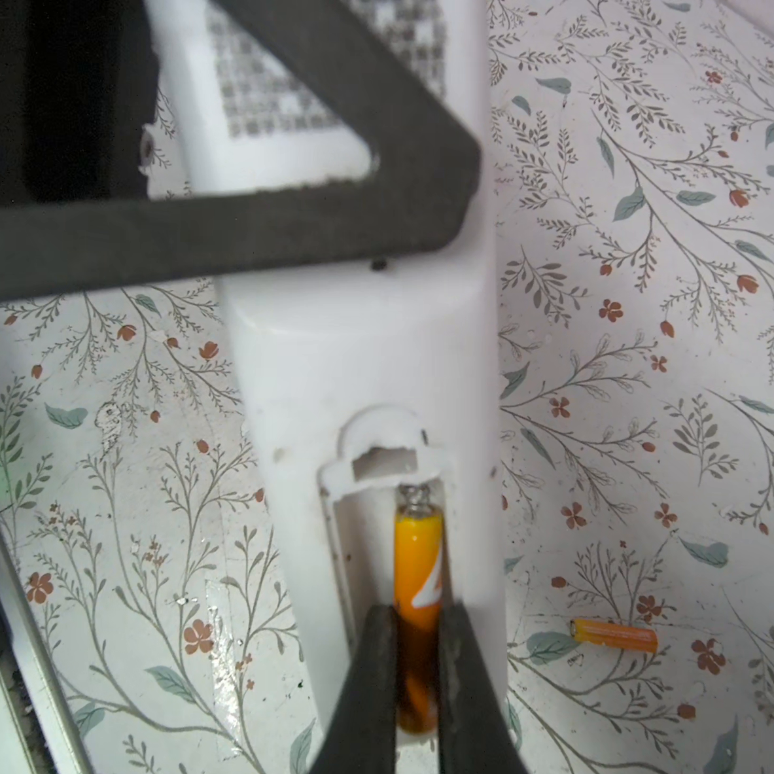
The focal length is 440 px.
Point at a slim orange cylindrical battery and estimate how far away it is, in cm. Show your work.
Pixel: (421, 521)
Edge pixels: (416, 733), (419, 485)
Size in pixels = sqrt((419 - 416)^2 + (733 - 485)^2) = 248 px
Actual size ≈ 5.0 cm
Distance = focal length * actual size / size in pixels = 440 * 5.0 / 248 = 8.9 cm
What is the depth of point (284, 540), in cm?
8.3
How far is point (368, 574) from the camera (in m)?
0.092
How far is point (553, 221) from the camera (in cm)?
33.1
